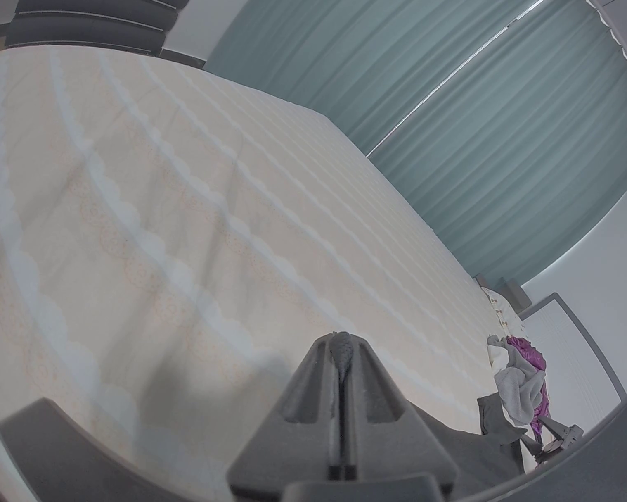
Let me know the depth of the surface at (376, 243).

15.0 in

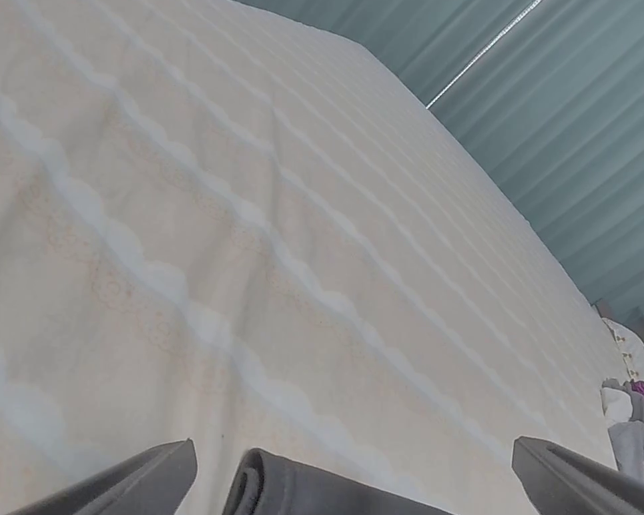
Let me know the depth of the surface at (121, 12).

10.8 in

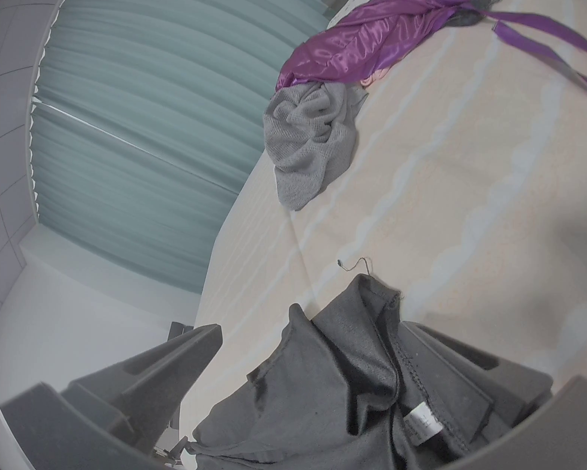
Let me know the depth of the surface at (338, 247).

7.6 in

